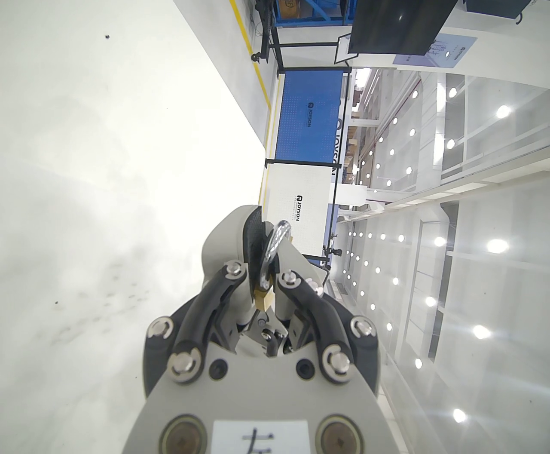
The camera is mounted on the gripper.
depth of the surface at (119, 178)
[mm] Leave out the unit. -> 195
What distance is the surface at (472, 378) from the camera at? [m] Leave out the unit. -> 3.315
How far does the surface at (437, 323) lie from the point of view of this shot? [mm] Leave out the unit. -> 4231
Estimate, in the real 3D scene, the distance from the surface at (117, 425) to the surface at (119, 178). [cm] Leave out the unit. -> 30.9
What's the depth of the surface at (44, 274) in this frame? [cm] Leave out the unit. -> 14.3
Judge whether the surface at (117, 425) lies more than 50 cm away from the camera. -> No.
